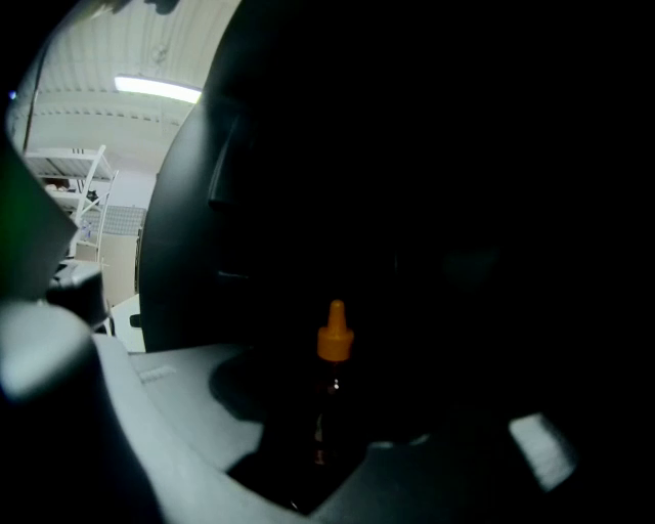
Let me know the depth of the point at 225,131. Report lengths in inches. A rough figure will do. About 3 inches
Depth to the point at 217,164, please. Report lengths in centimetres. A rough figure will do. About 9 centimetres
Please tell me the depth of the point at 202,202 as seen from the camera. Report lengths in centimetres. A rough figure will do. About 8 centimetres
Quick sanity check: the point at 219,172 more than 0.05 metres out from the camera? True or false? True
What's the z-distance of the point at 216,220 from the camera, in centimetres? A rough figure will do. About 9 centimetres
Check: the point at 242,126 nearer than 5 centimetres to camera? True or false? False
